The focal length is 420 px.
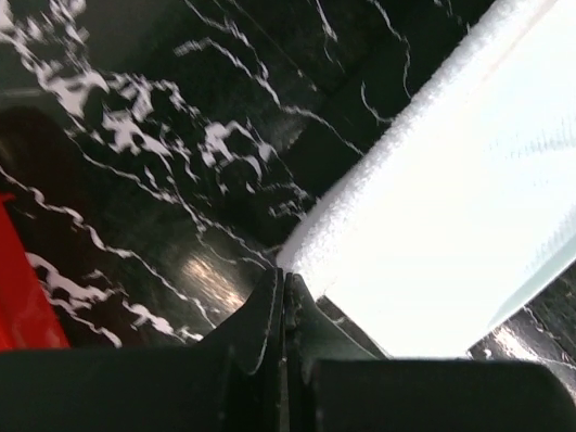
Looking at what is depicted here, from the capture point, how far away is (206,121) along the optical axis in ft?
0.82

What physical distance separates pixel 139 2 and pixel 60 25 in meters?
0.04

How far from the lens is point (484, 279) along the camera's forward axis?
286 millimetres

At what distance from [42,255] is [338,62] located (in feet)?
0.69

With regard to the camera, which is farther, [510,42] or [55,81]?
[55,81]

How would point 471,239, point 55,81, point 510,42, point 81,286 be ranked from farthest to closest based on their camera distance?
point 471,239, point 81,286, point 55,81, point 510,42

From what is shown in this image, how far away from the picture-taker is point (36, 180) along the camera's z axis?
0.24 m

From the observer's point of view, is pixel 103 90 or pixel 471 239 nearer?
pixel 103 90

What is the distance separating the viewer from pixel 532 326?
302mm

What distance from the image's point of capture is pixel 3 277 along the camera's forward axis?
208 mm

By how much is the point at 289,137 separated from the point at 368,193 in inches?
4.57

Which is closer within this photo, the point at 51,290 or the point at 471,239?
the point at 51,290

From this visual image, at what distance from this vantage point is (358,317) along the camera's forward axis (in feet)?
0.92

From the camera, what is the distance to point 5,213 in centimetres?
23.7

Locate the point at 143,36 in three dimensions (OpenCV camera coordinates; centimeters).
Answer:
(-8.1, -10.0, 23.8)

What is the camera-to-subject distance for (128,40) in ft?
0.78

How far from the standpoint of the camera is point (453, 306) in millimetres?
288

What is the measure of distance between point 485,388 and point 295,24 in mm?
249

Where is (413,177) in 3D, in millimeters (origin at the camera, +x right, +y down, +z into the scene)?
(79, -24, 266)

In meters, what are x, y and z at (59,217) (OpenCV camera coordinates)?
(-0.135, 0.001, 0.249)

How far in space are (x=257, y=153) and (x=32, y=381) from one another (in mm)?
230

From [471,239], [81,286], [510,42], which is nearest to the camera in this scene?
[510,42]

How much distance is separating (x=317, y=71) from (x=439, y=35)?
7.9 cm
